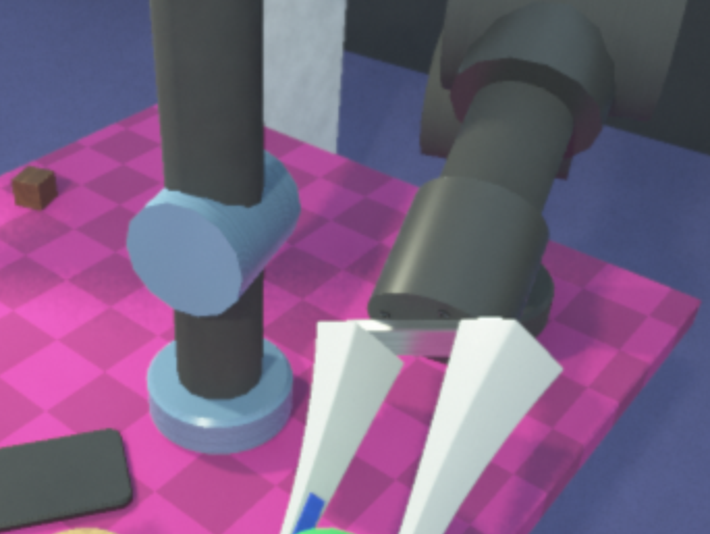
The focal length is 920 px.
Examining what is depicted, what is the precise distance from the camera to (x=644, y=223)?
2360 millimetres

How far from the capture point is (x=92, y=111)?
2689 millimetres

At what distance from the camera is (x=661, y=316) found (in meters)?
0.828

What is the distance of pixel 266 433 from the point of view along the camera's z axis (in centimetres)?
65.9

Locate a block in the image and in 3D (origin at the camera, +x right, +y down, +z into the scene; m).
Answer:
(34, 188), at (-0.317, -0.078, 0.883)

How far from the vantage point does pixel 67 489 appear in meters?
0.606

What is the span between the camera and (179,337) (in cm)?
63.3

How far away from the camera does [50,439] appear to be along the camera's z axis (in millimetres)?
642

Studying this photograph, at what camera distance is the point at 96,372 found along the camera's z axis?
714 mm
